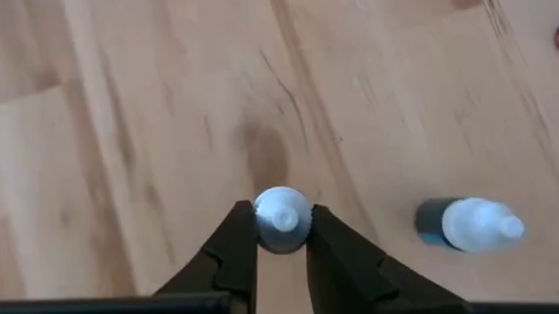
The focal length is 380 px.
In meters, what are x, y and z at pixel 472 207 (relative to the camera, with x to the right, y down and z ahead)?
(0.059, 0.016, 0.121)

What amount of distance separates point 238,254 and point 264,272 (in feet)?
0.27

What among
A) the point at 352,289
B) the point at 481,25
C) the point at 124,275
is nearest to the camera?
the point at 352,289

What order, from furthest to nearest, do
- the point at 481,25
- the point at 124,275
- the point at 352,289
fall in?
the point at 481,25, the point at 124,275, the point at 352,289

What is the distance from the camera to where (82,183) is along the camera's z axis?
152 millimetres

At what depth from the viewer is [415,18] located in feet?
0.55

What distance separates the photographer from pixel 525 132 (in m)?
0.16

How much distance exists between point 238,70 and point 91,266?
0.10 meters

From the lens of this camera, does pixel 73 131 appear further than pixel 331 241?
Yes

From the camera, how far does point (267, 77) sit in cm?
16.2

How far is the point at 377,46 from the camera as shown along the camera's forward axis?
16.5 centimetres

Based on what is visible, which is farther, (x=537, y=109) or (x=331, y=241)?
(x=537, y=109)

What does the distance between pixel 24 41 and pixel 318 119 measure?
0.13 metres

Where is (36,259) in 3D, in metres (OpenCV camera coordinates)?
(-0.098, 0.041, 0.147)

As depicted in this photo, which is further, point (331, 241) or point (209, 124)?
point (209, 124)

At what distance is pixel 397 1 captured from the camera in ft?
0.55

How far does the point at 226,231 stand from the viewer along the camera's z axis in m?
0.08

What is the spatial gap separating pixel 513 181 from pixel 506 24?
68 mm

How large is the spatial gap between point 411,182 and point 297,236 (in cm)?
7.4

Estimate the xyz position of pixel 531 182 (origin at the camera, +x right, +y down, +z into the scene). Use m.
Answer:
(0.101, 0.010, 0.159)

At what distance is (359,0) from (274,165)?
81mm

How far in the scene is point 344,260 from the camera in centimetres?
7.4

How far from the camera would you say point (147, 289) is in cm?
14.7
